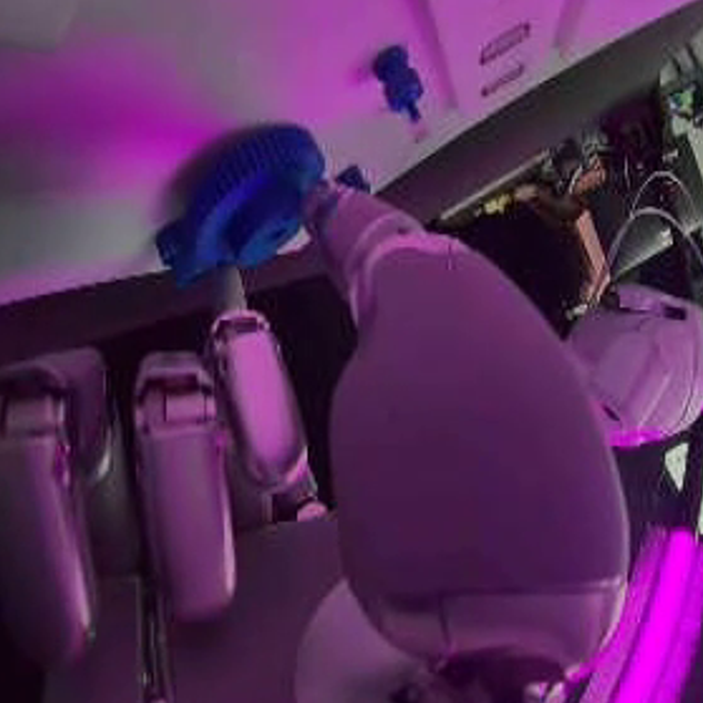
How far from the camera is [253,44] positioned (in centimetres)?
6.8

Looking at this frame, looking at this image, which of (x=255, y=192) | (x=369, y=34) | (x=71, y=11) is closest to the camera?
(x=71, y=11)

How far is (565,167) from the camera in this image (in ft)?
3.847

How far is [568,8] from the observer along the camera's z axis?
0.095 meters

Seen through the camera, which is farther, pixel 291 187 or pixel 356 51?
pixel 291 187

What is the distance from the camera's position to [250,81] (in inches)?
3.17

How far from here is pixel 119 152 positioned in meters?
0.073

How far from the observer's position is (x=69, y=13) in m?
0.033

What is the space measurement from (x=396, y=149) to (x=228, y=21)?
14.9 cm

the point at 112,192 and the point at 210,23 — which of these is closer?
the point at 210,23

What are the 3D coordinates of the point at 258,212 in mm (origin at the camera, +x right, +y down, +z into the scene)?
(-35, -42, 120)

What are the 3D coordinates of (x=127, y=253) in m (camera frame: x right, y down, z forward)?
(-0.101, -0.034, 0.130)

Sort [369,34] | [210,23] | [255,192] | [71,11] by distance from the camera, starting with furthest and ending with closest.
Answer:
1. [255,192]
2. [369,34]
3. [210,23]
4. [71,11]

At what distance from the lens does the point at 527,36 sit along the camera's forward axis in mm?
107

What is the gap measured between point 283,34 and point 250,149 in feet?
0.135

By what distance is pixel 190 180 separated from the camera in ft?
0.356

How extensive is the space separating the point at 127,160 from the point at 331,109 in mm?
76

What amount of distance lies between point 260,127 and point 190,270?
61mm

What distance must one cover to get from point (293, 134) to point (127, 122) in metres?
0.061

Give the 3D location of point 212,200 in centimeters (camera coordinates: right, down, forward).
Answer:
(-5.0, -4.3, 11.0)

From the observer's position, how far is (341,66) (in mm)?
95

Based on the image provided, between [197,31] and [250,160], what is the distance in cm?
5.1

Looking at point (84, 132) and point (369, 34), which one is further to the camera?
point (369, 34)
